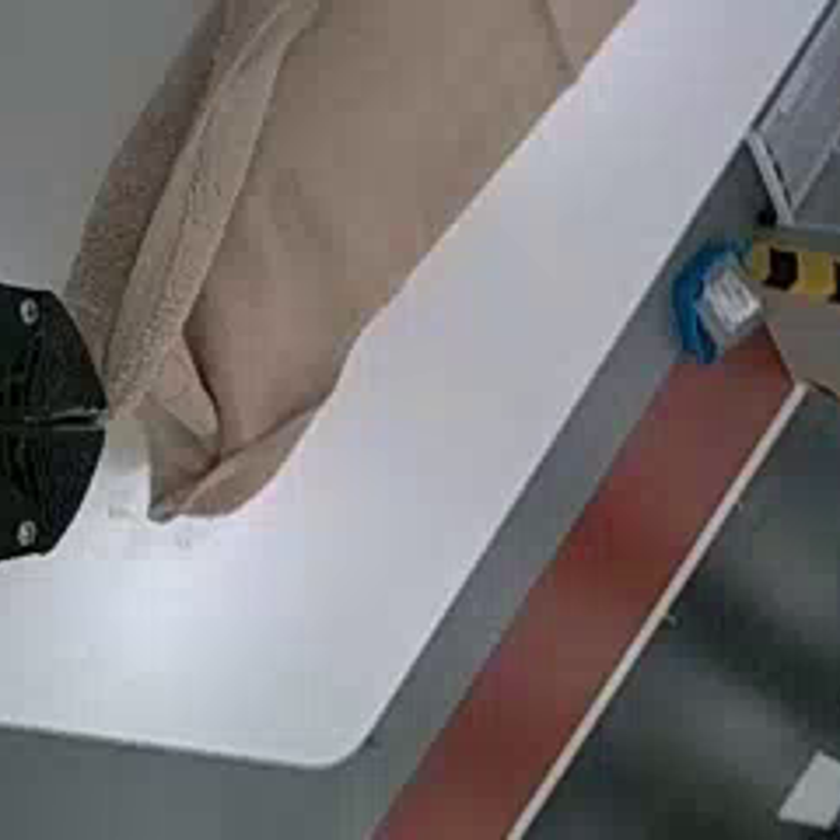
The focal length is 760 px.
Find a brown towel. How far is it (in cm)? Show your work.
Location: (337, 117)
Edge pixels: (165, 86), (411, 272)
Apparent span = √((411 - 165)² + (272 - 86)²) = 308 px
Real span ≈ 17.1 cm
Depth = focal length · real span / apparent span = 760 · 17.1 / 308 = 42.2 cm
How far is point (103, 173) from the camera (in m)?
0.353
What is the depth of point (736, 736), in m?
4.088
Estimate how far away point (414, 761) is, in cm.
223.3
